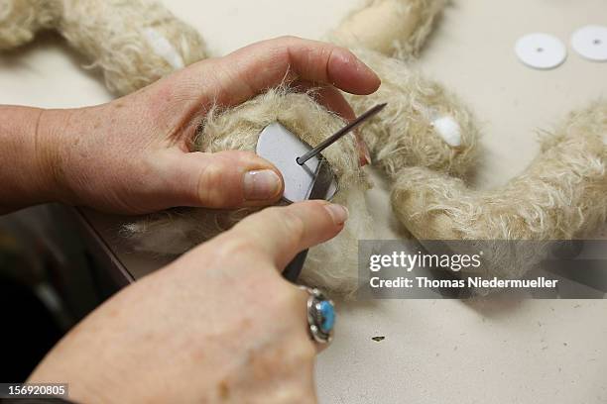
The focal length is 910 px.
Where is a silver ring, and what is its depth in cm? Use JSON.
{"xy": [319, 315], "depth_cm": 33.9}
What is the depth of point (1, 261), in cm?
56.3
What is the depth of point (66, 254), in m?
0.555
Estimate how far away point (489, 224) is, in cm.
41.1
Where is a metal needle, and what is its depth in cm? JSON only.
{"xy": [339, 134], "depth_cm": 39.1}
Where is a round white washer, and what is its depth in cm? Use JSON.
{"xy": [541, 50], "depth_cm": 52.9}
